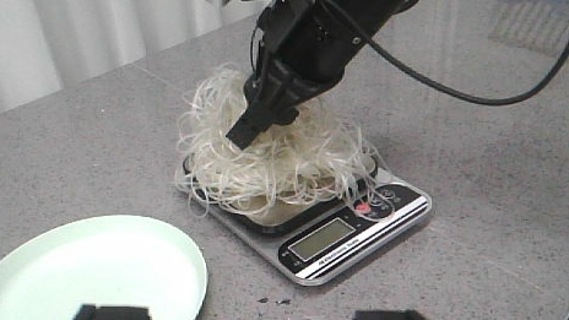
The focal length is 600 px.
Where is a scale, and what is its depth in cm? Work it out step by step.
Pixel: (314, 242)
Edges: (253, 247), (429, 209)
Apparent span = √((429 - 253)² + (247 - 209)²) = 180 px
Physical span ≈ 14.9 cm
Depth = focal length · physical span / apparent span = 600 · 14.9 / 180 = 49.7 cm
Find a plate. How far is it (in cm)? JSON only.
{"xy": [128, 260], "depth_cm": 50.5}
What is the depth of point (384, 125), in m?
0.643
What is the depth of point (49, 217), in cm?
57.5
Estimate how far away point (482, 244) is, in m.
0.484
